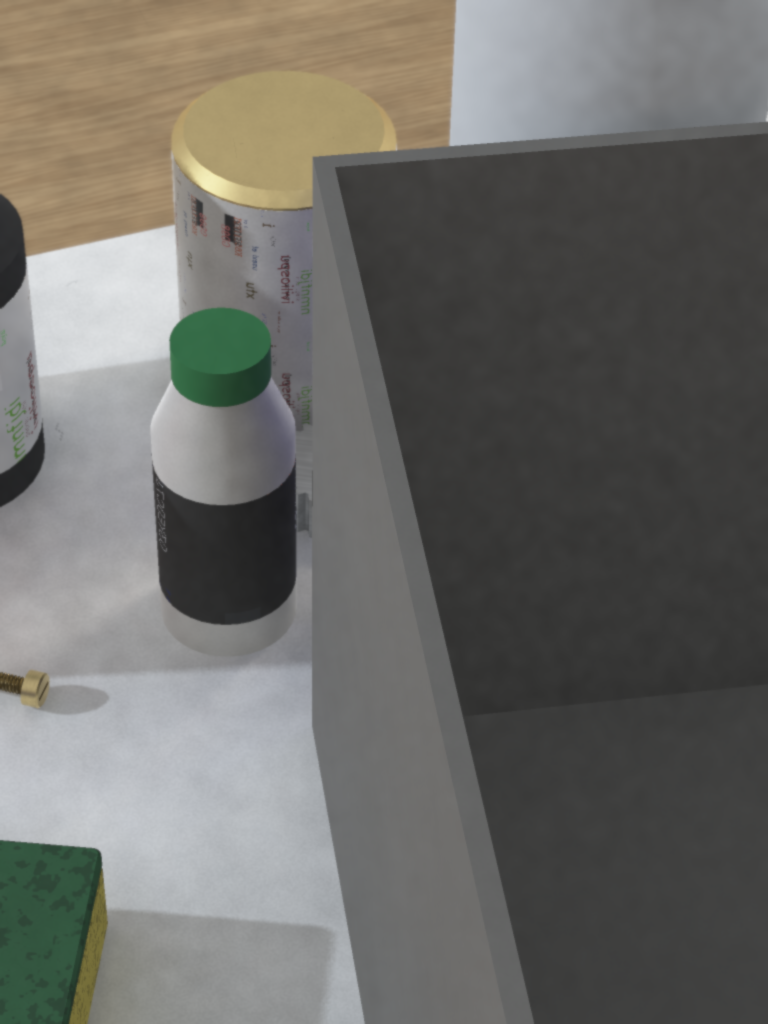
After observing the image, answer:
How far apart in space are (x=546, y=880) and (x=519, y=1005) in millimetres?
292

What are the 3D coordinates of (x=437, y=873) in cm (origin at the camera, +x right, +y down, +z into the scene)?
(1.1, 7.6, 53.5)

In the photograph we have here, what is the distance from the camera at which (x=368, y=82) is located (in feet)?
6.87

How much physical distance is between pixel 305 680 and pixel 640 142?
236 mm

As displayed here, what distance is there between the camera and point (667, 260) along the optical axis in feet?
2.23

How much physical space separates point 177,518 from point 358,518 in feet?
0.57

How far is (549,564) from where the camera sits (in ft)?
2.48

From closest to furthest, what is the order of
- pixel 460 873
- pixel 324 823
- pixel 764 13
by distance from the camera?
pixel 460 873 < pixel 764 13 < pixel 324 823

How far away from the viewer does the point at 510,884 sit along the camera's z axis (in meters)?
0.75

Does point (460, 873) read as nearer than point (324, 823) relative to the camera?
Yes

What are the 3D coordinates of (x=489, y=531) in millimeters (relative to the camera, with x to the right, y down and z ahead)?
(31, 6, 741)

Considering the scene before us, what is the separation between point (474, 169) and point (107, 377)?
0.29m

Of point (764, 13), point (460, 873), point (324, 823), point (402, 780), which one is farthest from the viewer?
point (324, 823)

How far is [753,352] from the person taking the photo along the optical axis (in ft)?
2.32

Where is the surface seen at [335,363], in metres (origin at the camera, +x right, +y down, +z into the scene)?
(-0.012, -0.037, 0.635)

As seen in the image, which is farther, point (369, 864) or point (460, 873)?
point (369, 864)

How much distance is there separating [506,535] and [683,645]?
3.21 inches

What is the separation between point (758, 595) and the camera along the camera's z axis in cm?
77.9

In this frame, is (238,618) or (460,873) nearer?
(460,873)

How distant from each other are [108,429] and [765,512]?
25.2 centimetres

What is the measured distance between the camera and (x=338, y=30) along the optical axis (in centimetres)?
214.7

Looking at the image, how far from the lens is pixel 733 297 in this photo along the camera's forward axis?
692mm

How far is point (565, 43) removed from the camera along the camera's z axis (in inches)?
25.76
